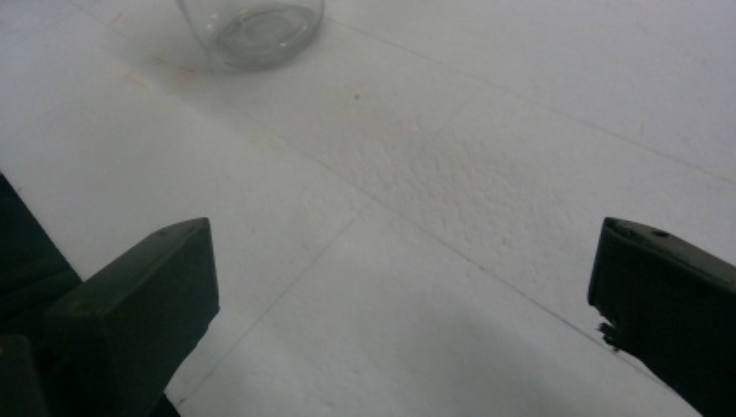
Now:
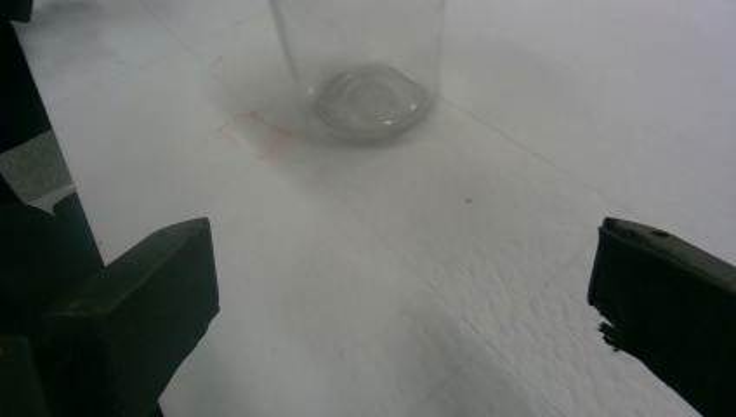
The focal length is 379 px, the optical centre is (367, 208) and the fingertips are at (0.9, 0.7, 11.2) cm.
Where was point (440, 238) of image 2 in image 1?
[333, 130]
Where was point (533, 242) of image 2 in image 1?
[412, 119]
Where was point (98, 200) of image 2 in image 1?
[11, 156]
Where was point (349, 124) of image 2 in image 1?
[248, 52]
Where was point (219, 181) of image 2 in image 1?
[132, 121]
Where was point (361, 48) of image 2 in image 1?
out of view
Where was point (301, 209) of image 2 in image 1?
[211, 130]
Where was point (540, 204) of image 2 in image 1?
[418, 90]
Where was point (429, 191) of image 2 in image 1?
[323, 96]
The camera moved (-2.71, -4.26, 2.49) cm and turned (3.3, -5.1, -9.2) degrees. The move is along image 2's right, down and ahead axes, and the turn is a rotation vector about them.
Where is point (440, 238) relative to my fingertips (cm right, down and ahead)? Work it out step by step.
Match in image 1: (333, 130)
Lens distortion: small
Without the rotation = (333, 130) rotated by (-3.3, 5.1, 9.2) degrees = (378, 151)
Shift in y = 151 - 238 = -87 px
Pixels from centre = 151 - 208 = -57 px
Depth = (focal length · move down - pixels from centre · move ahead) / shift = (379 · (-4.26) - (-57) · 2.49) / (-87) = (-1614.54 - (-141.93)) / (-87) = -1472.61 / (-87) = 16.9 cm
Right of the camera = (x - centre x) · depth / focal length = (440 - 367) · 16.9 / 379 = 3.3 cm
Down from the camera = (y - centre y) · depth / focal length = (238 - 208) · 16.9 / 379 = 1.3 cm
Offset = (right, down, depth) - fingertips = (3.3, 1.3, 16.9) - (0.9, 0.7, 11.2) = (2.4, 0.6, 5.7) cm
Would closing now pinch that exact spot? no
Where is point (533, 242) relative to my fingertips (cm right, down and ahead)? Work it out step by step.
Match in image 1: (412, 119)
Lens distortion: small
Without the rotation = (412, 119) rotated by (-3.3, 5.1, 9.2) degrees = (458, 151)
Shift in y = 151 - 242 = -91 px
Pixels from centre = 151 - 208 = -57 px
Depth = (focal length · move down - pixels from centre · move ahead) / shift = (379 · (-4.26) - (-57) · 2.49) / (-91) = (-1614.54 - (-141.93)) / (-91) = -1472.61 / (-91) = 16.2 cm
Right of the camera = (x - centre x) · depth / focal length = (533 - 367) · 16.2 / 379 = 7.1 cm
Down from the camera = (y - centre y) · depth / focal length = (242 - 208) · 16.2 / 379 = 1.5 cm
Offset = (right, down, depth) - fingertips = (7.1, 1.5, 16.2) - (0.9, 0.7, 11.2) = (6.2, 0.8, 5.0) cm
Would closing now pinch that exact spot? no
